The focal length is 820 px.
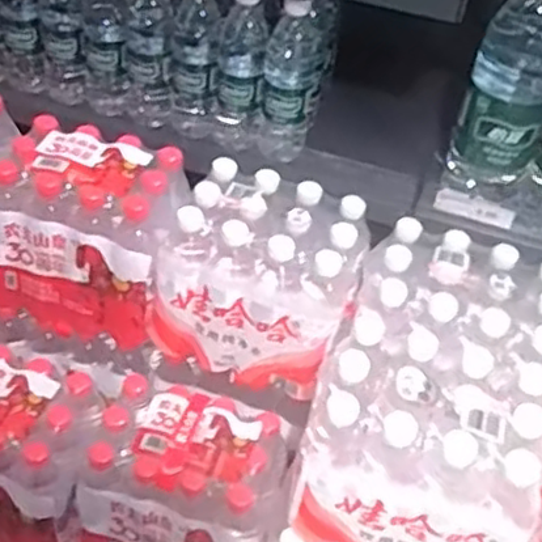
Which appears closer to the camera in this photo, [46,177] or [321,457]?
[321,457]

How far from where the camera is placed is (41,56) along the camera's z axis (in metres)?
1.115

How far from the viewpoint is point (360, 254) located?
3.410 ft

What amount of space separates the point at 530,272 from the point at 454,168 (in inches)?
6.35

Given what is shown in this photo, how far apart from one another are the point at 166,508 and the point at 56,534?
18.3 cm

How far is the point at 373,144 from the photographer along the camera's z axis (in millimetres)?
1349

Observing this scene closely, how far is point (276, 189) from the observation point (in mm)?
1050

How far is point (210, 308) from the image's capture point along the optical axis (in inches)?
40.55

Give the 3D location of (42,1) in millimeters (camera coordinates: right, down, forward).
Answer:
(-307, -361, 1096)

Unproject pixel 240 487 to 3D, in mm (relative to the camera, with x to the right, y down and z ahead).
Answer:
(-37, 259, 985)

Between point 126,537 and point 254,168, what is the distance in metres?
0.500

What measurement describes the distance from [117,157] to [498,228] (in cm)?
49.5

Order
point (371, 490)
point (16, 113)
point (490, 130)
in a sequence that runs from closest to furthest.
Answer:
1. point (371, 490)
2. point (490, 130)
3. point (16, 113)

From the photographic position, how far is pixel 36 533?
105.9cm

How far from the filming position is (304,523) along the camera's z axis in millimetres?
929

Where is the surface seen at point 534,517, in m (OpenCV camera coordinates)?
(0.255, 0.239, 0.806)

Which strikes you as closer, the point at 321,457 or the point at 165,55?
the point at 321,457

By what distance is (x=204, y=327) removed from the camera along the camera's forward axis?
1.052 m

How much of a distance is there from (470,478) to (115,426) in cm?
44.5

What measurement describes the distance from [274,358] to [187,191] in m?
0.241

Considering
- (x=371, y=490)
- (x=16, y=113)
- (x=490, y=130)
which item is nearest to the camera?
(x=371, y=490)

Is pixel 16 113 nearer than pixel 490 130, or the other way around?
pixel 490 130

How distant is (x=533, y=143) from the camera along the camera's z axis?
980 millimetres
